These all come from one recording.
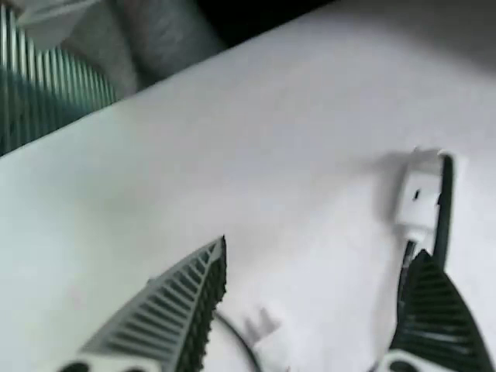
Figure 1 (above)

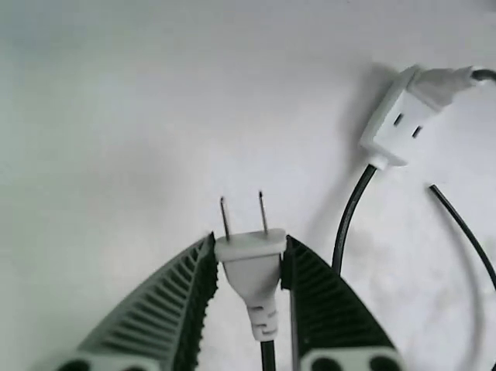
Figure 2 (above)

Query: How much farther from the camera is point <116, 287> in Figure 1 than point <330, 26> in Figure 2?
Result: 4.0 cm
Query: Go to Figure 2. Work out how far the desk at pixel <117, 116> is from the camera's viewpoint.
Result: 21.8 cm
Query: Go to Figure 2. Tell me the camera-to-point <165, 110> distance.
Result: 21.7 cm
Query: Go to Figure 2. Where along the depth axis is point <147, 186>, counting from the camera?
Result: 22.1 cm
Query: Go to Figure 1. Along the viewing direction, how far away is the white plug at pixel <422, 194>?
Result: 20.6 cm
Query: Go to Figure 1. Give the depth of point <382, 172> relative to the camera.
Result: 22.0 cm
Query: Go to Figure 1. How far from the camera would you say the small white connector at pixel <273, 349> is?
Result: 22.0 cm
